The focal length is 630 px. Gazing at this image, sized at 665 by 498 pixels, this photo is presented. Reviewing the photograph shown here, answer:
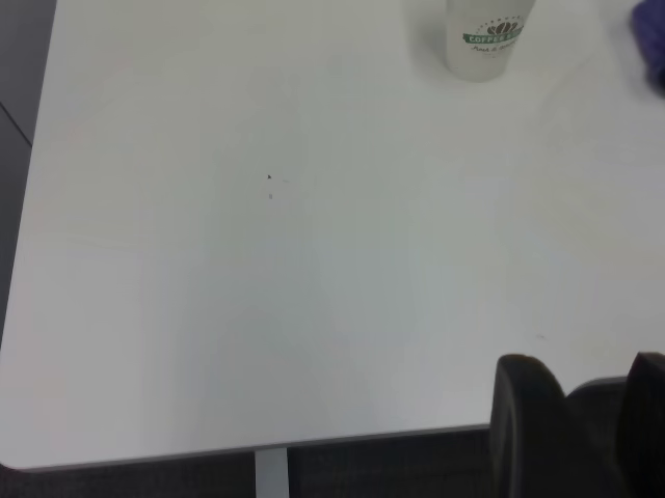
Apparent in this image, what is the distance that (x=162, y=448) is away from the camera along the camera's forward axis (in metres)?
0.465

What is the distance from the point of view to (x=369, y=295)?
515 millimetres

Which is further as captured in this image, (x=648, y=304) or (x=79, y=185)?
(x=79, y=185)

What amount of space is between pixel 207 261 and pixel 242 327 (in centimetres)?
6.7

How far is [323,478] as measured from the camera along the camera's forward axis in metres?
1.220

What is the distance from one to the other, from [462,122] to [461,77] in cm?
5.4

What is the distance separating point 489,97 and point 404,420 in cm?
31.7

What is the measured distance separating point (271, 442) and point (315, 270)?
0.464 feet

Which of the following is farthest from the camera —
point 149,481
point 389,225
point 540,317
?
point 149,481

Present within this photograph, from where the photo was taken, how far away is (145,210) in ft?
1.817

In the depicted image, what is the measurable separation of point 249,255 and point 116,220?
121mm

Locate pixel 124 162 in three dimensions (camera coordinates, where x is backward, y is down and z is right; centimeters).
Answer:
(-57.6, -8.5, -19.4)

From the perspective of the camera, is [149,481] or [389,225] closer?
[389,225]

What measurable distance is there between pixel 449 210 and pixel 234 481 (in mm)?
885

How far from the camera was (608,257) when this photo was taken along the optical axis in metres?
0.526

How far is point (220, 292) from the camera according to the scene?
0.518 m

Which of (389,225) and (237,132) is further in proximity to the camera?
(237,132)

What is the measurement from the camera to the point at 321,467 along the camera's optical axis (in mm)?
1229

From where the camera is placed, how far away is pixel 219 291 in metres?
0.519

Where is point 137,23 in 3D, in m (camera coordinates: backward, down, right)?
(-0.652, -0.238, -0.205)

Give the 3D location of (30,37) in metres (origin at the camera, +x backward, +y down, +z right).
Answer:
(-1.036, -0.354, -0.498)

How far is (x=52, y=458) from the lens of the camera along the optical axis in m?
0.463

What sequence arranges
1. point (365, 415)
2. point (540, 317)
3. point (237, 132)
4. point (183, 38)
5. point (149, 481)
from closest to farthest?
point (365, 415) → point (540, 317) → point (237, 132) → point (183, 38) → point (149, 481)
